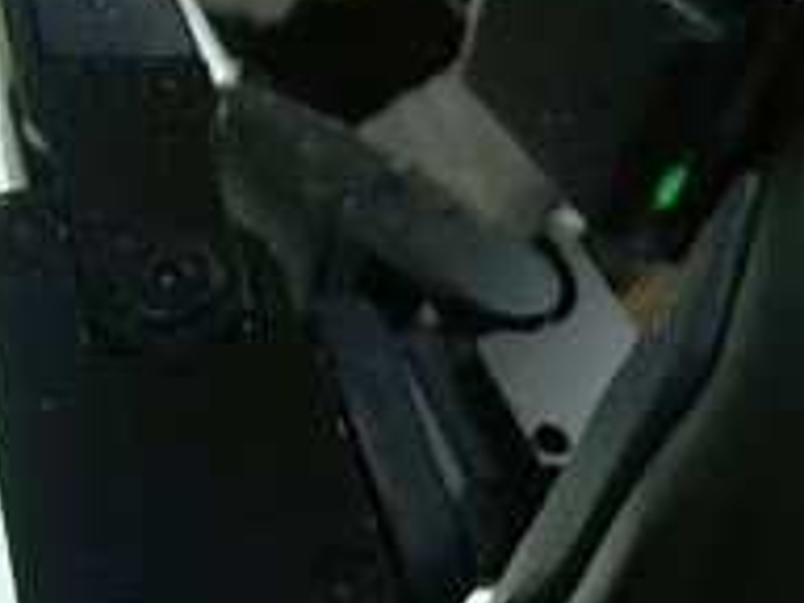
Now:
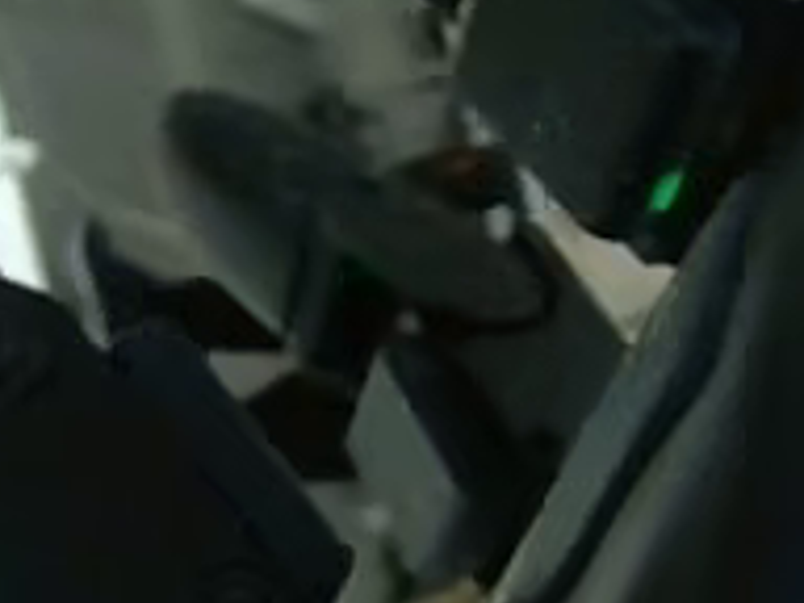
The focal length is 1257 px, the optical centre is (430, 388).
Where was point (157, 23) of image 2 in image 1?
out of view
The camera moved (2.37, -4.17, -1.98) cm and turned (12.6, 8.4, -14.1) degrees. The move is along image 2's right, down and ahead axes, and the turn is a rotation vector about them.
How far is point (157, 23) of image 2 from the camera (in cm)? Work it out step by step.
In image 1: out of view, so can't triangulate
Depth ≈ 283.2 cm
